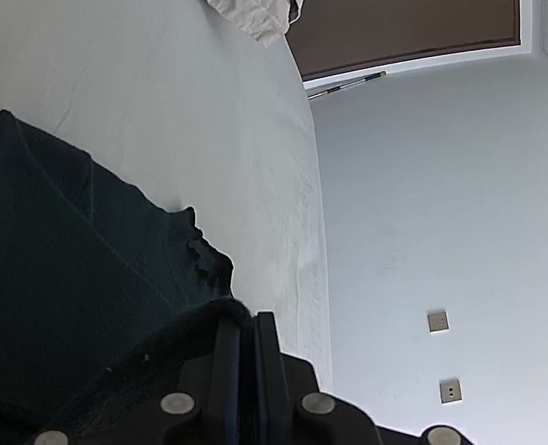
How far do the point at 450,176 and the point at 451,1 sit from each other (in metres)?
1.395

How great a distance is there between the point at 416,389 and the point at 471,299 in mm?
475

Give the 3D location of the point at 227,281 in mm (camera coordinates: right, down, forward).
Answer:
(-50, 64, 445)

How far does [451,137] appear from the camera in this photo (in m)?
2.339

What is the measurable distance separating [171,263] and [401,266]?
175.4cm

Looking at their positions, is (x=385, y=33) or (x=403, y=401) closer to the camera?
(x=403, y=401)

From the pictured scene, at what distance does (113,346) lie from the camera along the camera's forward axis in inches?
9.49

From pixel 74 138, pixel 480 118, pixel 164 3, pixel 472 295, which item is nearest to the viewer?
pixel 74 138

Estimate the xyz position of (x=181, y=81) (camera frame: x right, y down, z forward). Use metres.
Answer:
(-0.106, -0.164, 0.453)

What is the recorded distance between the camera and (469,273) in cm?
178.3

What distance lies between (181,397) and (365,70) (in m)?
3.269

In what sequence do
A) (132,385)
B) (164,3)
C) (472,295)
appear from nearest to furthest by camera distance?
(132,385)
(164,3)
(472,295)

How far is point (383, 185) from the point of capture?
2298 mm

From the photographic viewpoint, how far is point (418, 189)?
2.189 metres

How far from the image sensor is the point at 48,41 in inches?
9.35

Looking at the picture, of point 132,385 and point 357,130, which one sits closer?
point 132,385

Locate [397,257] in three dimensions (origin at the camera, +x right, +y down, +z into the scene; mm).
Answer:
(608, 175, 1976)

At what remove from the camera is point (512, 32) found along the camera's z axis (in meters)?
2.505

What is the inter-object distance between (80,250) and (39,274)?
0.121 ft

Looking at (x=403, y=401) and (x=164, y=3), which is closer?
(x=164, y=3)

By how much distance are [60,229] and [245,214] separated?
15.45 inches

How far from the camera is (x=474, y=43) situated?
8.700ft

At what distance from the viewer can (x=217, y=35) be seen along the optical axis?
0.613 metres
